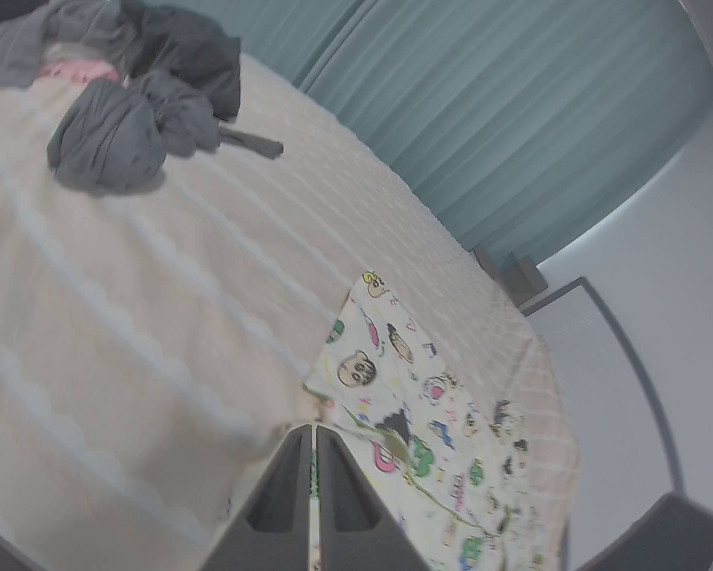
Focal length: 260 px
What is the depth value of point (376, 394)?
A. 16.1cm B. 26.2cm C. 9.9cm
B.
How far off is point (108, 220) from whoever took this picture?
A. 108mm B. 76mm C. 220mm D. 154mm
D.
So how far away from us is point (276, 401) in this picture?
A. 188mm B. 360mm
A.
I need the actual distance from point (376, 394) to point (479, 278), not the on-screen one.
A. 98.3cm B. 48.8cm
A.
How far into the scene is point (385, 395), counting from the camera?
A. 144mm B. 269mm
B.
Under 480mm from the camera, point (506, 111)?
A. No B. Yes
A.
